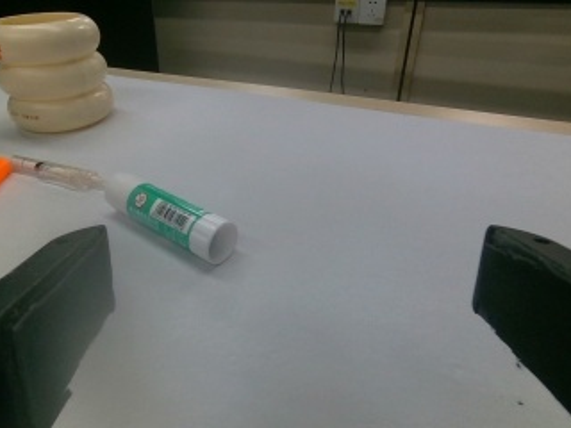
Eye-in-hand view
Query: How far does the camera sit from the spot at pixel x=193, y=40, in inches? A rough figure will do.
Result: Close to 64 in.
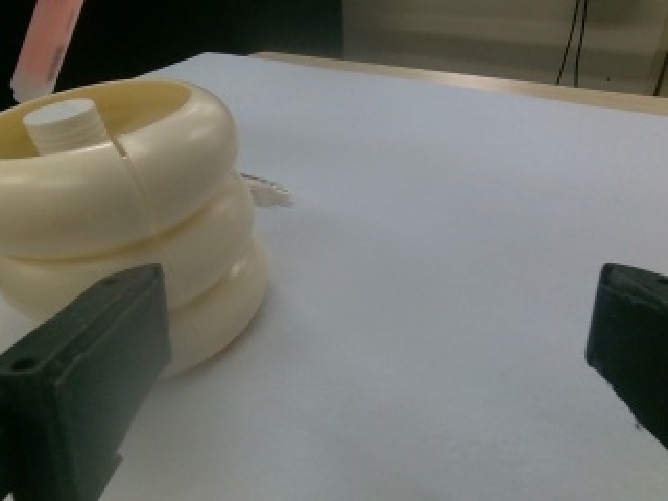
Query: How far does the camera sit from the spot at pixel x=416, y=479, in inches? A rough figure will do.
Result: Close to 6 in.
